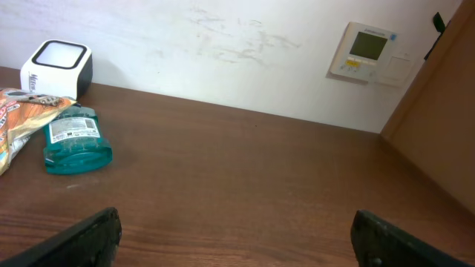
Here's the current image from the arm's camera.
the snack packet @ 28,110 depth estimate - 31cm
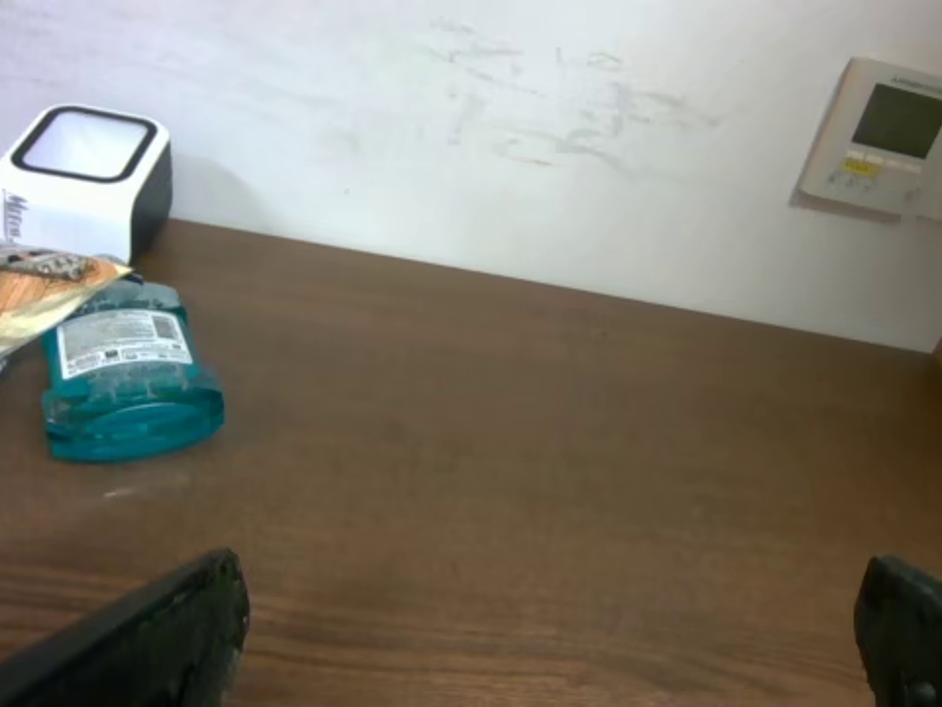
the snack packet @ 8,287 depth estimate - 31cm
